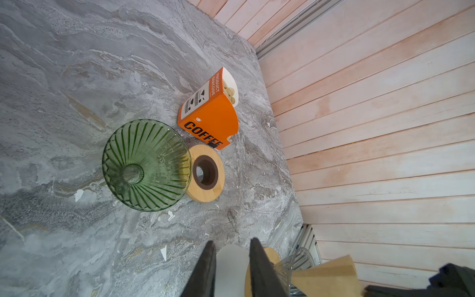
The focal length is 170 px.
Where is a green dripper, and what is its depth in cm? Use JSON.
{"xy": [146, 164], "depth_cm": 25.4}
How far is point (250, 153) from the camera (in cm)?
48.1
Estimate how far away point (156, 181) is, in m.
0.26
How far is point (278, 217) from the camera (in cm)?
52.4
